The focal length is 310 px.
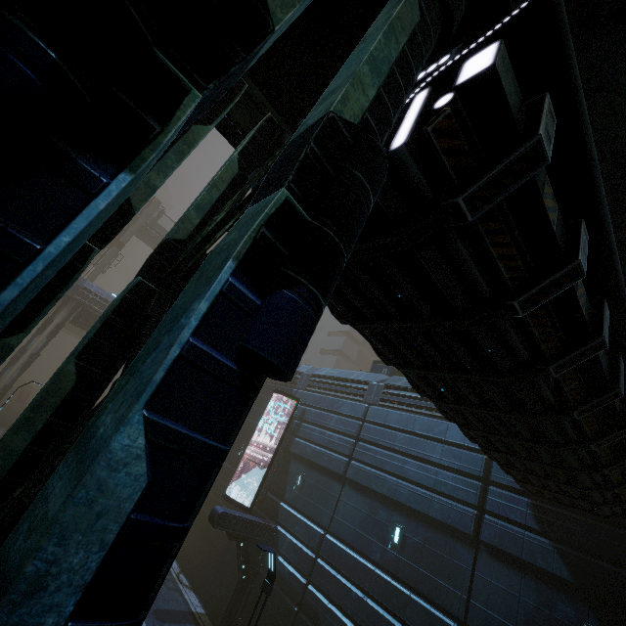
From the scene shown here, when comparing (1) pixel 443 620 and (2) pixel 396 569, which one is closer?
(1) pixel 443 620

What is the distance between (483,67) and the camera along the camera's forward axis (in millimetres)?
2078

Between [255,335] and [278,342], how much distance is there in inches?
3.5

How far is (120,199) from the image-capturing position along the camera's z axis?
105cm

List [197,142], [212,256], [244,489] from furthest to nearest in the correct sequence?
[244,489] → [197,142] → [212,256]

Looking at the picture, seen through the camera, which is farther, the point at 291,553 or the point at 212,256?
the point at 291,553

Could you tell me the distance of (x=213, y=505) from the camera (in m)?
19.6

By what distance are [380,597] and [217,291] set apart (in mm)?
14502

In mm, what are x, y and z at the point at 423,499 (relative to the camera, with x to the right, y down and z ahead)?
(4213, 7134, 11984)

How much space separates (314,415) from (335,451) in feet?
9.35

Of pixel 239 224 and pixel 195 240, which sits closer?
pixel 239 224

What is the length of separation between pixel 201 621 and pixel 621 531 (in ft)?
56.8

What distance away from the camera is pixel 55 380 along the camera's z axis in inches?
109

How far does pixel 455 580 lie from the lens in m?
10.2

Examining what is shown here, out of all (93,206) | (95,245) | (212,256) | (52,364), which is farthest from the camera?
(52,364)

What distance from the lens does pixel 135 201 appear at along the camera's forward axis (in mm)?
3262

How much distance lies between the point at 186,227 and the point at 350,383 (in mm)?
16140

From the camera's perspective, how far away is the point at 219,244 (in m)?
1.40

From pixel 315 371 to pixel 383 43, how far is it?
69.6 feet

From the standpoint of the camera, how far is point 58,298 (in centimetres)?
281

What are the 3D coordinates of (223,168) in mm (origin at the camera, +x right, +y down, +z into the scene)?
(-1123, -1810, 3928)

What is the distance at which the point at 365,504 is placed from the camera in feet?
44.5

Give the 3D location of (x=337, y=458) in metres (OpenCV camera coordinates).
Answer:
(1.24, 7.23, 15.59)
